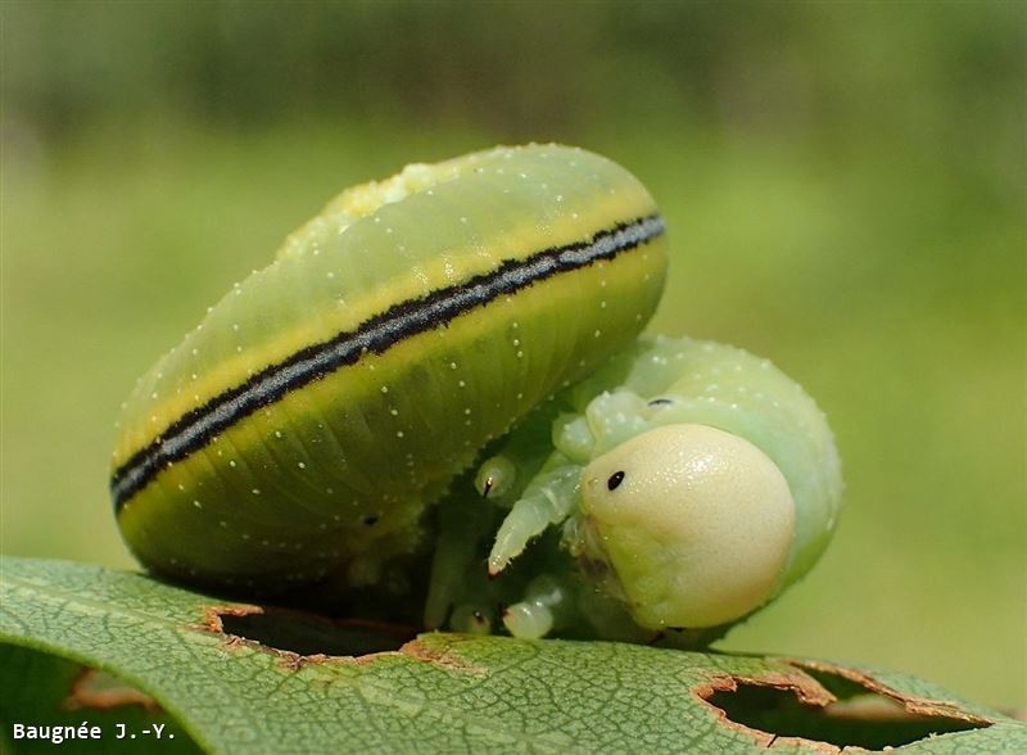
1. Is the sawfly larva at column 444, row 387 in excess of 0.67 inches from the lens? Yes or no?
yes
